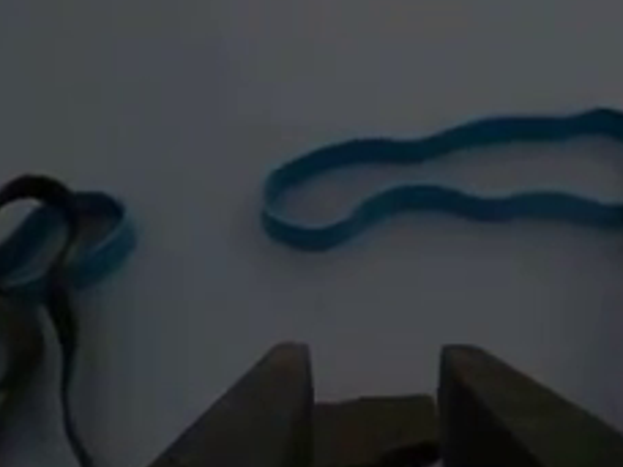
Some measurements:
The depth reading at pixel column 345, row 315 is 0.311 m.
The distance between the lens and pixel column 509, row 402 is 0.087 m.
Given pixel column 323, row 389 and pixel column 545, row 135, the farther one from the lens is pixel column 545, row 135.
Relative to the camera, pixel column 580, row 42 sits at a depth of 0.383 m.
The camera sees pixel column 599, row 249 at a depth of 0.321 m.
